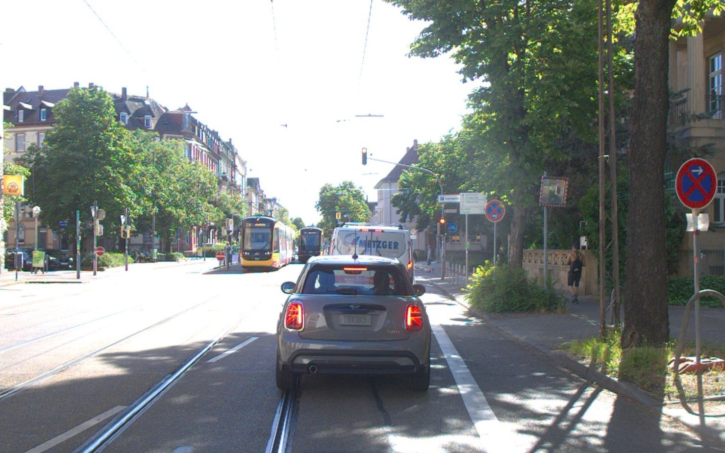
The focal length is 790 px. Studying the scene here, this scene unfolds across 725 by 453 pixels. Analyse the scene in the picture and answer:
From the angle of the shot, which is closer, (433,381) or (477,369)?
(433,381)

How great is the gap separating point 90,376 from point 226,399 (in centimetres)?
243

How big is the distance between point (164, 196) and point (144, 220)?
549 cm

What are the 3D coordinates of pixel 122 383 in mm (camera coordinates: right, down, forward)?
(-2722, 1702, 8968)

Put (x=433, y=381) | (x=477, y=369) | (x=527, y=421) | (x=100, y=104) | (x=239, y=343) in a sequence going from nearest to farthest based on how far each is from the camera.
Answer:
(x=527, y=421) < (x=433, y=381) < (x=477, y=369) < (x=239, y=343) < (x=100, y=104)

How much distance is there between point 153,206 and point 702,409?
66610 mm

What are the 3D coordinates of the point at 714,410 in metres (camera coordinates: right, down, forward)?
(3.65, 1.81, 8.14)

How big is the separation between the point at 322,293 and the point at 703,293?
16105 mm

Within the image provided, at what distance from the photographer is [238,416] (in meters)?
7.16

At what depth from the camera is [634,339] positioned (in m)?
11.1

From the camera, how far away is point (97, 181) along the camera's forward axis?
62019 millimetres

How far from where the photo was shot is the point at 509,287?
2015cm

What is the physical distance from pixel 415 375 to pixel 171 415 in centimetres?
274

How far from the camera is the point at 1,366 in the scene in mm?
10256

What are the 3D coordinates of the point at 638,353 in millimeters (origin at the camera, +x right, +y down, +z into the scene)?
(3563, 1559, 10154)

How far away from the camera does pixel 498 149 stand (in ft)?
66.6

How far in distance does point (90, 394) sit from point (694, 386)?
6675 mm

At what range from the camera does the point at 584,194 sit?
2653 cm

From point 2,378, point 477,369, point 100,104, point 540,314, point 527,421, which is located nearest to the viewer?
point 527,421

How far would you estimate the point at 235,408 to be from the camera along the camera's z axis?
7.63m

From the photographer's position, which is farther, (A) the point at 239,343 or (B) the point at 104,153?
(B) the point at 104,153

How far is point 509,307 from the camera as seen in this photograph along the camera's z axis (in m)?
19.8

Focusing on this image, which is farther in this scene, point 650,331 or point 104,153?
point 104,153
